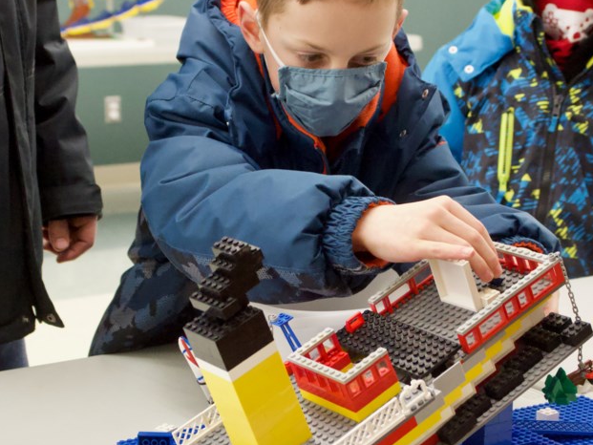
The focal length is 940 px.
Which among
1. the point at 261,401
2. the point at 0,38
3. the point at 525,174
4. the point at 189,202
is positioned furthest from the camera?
the point at 525,174

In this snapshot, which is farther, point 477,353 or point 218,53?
point 218,53

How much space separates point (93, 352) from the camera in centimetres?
128

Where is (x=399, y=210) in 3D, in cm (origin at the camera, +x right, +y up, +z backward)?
(10, 1, -89)

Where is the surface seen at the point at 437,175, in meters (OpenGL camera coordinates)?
(0.19, 0.06, -1.24)

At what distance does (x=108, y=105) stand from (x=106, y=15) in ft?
2.66

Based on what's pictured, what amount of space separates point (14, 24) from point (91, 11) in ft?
9.35

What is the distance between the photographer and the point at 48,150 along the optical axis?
1398mm

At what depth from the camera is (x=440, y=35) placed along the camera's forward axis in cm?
478

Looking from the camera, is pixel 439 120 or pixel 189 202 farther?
pixel 439 120

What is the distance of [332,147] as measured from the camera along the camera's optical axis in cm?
121

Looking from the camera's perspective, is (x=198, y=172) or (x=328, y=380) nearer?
(x=328, y=380)

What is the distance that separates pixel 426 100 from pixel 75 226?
0.59 m

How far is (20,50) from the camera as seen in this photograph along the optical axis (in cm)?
129

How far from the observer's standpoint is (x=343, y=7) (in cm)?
105

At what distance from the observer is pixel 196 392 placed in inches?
44.4

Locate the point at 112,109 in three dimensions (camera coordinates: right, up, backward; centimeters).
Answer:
(-84, 52, -435)

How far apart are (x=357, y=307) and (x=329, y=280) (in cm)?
22

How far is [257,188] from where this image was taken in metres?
0.98

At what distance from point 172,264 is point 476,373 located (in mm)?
476

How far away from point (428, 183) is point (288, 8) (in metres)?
0.31

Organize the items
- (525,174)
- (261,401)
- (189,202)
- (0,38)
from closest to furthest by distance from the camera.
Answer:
(261,401)
(189,202)
(0,38)
(525,174)

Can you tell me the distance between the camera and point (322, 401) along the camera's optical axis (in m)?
0.86
